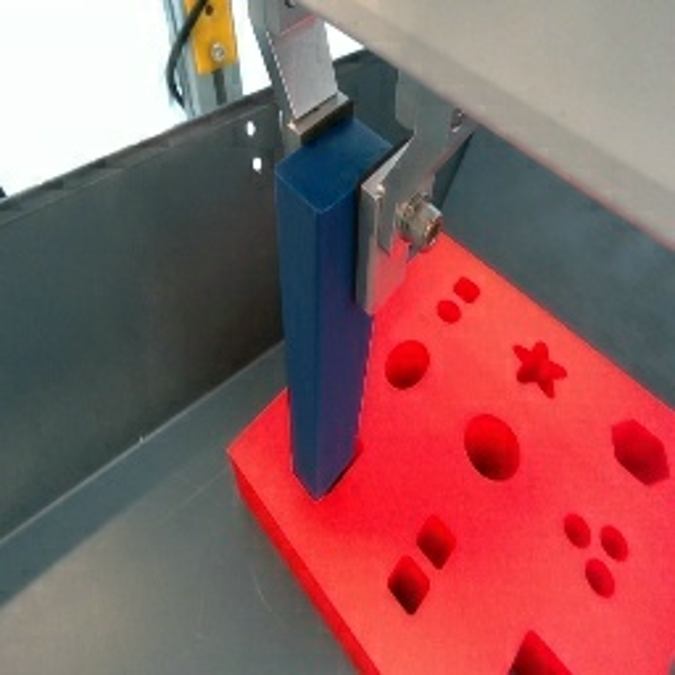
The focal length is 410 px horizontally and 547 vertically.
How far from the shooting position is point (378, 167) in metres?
0.118

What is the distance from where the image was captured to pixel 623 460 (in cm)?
28.6

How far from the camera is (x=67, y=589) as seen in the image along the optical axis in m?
0.260

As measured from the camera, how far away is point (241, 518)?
0.935ft

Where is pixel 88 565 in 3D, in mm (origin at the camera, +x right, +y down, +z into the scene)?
(-158, 112, 267)

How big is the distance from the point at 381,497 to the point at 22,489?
0.775 ft

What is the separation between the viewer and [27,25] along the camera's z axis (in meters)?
0.265

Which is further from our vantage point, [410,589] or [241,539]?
[241,539]

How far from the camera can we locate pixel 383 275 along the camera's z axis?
5.19 inches

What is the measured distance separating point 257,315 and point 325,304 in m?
0.209

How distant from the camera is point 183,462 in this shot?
0.995 ft

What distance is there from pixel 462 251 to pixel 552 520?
0.574 feet

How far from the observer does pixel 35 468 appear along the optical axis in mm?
271

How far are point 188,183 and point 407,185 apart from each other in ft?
0.670

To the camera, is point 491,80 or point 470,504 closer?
point 491,80

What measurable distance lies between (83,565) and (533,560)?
27.9 centimetres

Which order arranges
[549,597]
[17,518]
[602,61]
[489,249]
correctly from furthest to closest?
[489,249] > [17,518] > [549,597] > [602,61]

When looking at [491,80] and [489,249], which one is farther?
[489,249]

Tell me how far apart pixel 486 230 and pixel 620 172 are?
35.7cm

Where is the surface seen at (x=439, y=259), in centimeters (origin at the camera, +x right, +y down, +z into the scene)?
(9.1, -4.9, 34.3)

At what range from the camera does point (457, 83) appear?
7.4 cm

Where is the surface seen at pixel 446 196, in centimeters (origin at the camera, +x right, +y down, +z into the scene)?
(12.1, -10.9, 42.3)

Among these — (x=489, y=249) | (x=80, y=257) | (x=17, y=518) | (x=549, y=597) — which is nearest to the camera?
(x=549, y=597)
